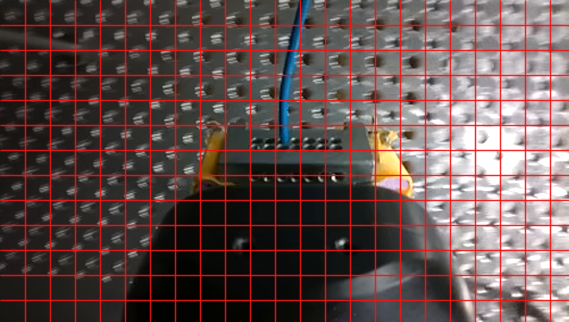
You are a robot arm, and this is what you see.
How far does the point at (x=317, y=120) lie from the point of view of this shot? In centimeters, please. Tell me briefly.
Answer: About 23.6cm.
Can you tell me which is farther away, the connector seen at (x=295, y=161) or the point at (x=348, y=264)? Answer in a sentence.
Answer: It's the connector seen at (x=295, y=161).
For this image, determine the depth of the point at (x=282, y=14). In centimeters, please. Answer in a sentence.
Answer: The depth is 22.8cm.
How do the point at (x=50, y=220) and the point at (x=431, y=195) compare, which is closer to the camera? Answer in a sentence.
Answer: The point at (x=431, y=195) sits closer.
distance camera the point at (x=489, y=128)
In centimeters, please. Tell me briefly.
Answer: Roughly 22.5cm from the viewpoint.
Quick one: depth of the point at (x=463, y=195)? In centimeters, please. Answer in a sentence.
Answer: That's 23.4cm.
